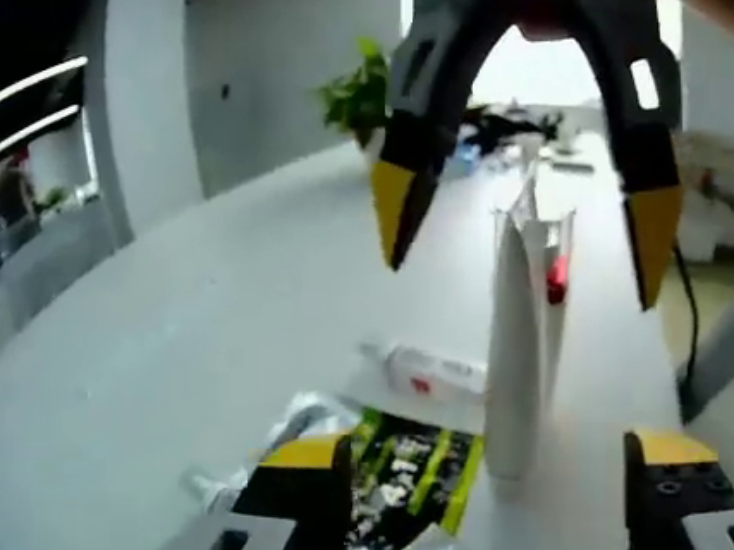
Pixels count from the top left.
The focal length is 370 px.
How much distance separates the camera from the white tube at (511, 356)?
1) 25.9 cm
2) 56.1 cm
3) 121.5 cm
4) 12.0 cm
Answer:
4
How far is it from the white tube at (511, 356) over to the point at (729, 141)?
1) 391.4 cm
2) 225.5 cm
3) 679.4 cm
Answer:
2
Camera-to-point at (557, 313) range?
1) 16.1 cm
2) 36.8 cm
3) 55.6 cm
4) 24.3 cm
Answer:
1
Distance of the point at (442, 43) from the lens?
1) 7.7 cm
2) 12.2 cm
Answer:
2
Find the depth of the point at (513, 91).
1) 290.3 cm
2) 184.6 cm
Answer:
2
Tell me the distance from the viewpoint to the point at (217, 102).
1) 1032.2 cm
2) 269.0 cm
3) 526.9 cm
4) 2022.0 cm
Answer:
2
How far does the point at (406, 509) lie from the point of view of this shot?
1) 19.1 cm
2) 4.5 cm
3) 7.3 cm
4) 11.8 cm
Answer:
1
